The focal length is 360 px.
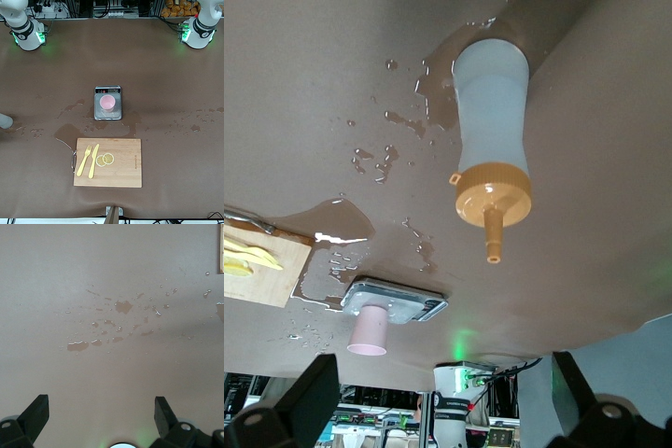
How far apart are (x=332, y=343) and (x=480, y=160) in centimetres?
108.8

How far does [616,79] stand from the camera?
335mm

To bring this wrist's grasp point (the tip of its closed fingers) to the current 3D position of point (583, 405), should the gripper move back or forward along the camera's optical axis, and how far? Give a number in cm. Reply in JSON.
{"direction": "back", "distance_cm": 5.4}

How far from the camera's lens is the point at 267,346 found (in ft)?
4.03

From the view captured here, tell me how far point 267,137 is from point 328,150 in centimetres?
6.8

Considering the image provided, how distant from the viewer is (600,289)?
733 mm

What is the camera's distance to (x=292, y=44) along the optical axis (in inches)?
12.99

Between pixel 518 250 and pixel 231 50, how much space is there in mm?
470

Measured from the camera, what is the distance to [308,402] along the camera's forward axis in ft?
0.41

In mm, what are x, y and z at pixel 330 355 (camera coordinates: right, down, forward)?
(-48, 54, 149)

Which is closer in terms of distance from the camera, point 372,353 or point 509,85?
point 509,85

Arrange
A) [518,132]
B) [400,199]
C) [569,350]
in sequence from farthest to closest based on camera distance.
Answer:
[569,350] > [400,199] > [518,132]

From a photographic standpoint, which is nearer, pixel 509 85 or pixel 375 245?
pixel 509 85

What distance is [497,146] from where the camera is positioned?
0.25 metres

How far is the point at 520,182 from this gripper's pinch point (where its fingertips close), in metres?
0.12

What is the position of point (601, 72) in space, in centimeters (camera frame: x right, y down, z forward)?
(14.5, -14.2, 33.1)

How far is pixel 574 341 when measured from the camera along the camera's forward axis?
105.2cm

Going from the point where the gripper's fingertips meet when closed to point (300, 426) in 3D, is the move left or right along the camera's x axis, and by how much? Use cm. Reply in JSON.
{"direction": "left", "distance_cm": 4.7}

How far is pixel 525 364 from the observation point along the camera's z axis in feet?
4.24

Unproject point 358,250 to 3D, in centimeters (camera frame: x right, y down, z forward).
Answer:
(-15.6, 4.7, 64.5)

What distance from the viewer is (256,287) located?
0.76 meters

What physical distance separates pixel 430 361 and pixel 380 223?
35.68 inches

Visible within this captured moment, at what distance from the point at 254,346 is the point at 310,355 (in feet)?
0.62

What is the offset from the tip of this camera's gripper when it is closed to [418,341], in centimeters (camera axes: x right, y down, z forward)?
(-8.9, 30.3, 95.2)

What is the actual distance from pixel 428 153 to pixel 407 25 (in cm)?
15.2

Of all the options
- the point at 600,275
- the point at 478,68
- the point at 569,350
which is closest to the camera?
the point at 478,68
